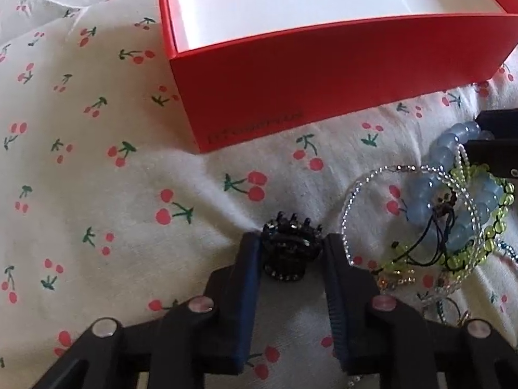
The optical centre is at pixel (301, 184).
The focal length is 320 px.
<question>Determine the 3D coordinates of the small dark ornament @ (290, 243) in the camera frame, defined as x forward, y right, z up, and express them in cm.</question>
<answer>(11.1, 0.0, -2.8)</answer>
